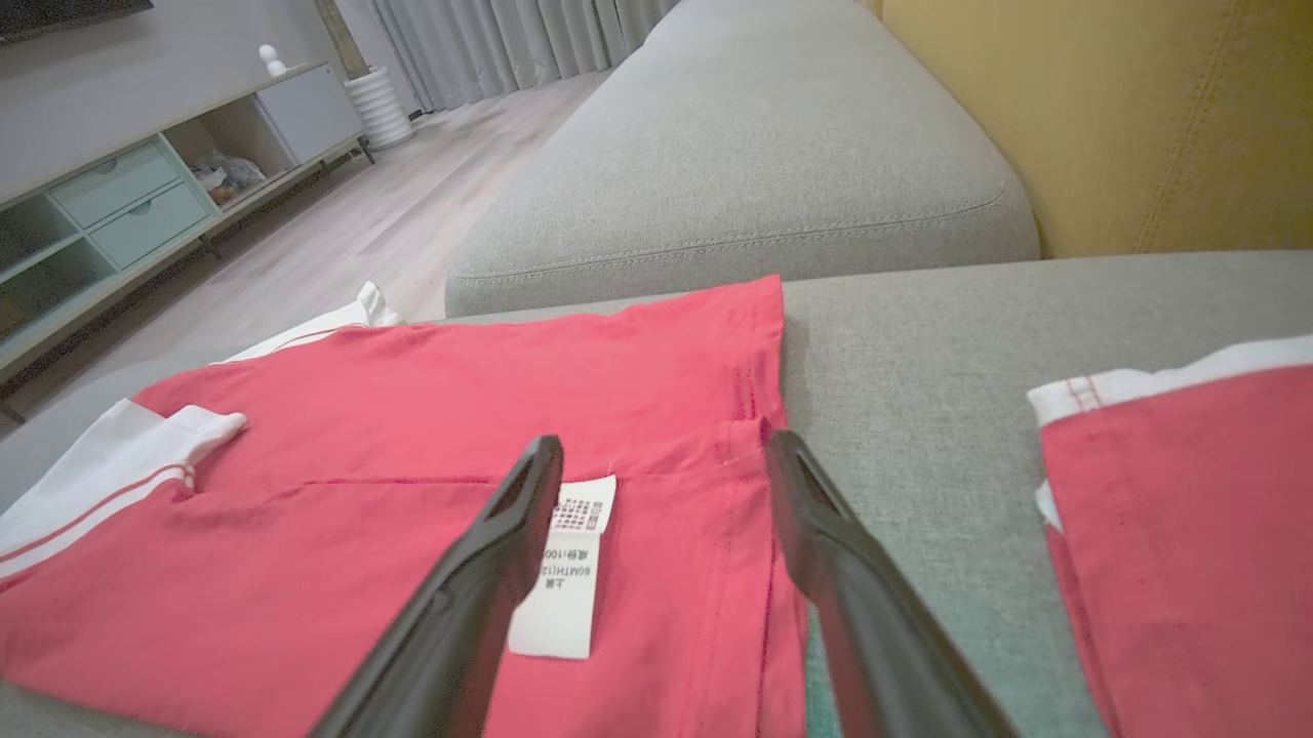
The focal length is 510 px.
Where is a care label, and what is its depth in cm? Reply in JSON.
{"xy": [549, 631], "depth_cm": 14.4}
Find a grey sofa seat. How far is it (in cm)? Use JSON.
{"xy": [772, 152], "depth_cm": 45.8}
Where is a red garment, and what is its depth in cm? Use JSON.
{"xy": [198, 623], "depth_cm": 17.5}
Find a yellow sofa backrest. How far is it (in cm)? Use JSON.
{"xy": [1137, 98], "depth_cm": 30.2}
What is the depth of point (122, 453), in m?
0.267
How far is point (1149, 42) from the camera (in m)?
0.283
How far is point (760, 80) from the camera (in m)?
0.634
